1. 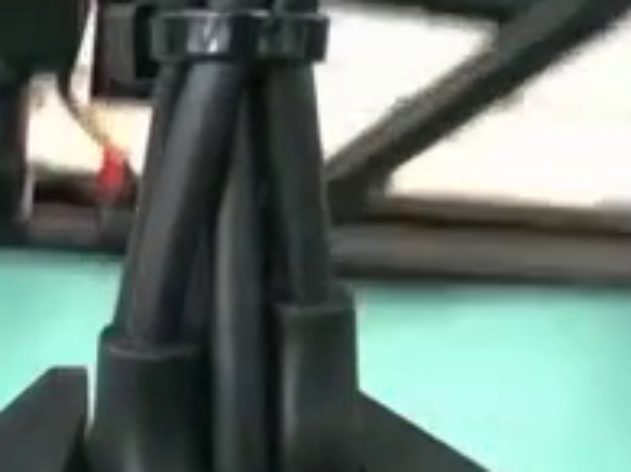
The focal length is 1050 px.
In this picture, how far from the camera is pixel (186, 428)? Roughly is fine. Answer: 8 cm
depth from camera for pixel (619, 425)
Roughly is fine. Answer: 48 cm
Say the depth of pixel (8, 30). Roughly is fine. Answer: 43 cm
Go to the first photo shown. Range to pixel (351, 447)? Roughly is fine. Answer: 9 cm
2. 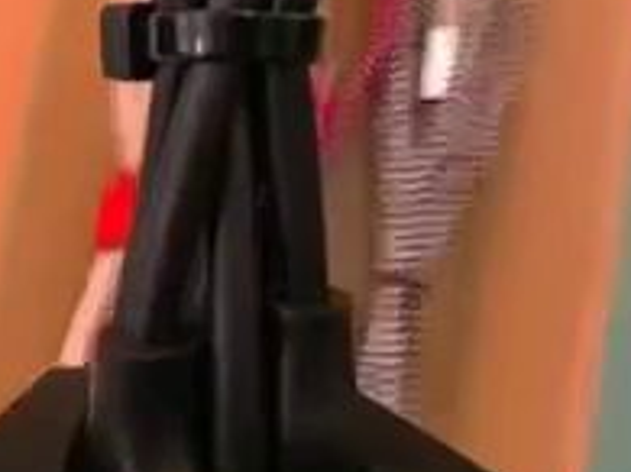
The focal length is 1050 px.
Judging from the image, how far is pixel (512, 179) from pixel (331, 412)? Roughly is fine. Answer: 19 cm
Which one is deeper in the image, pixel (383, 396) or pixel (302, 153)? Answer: pixel (383, 396)
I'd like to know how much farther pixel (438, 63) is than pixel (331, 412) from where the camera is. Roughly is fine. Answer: 17 cm
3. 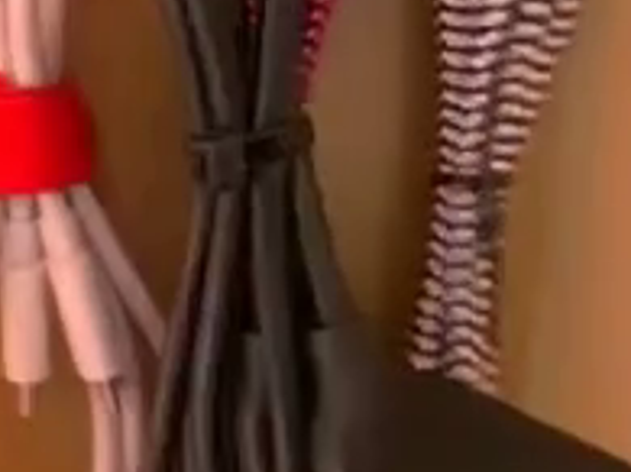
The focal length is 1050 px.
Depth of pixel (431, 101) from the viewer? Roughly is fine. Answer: 16 cm
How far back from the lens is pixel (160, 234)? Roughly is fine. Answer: 16 cm
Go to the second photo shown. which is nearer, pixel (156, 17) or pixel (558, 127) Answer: pixel (156, 17)
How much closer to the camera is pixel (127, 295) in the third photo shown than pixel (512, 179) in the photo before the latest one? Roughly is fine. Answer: 12 cm
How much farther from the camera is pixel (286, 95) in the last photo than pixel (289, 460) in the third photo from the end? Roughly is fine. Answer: 5 cm
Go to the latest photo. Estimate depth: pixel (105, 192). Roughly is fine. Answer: 16 cm
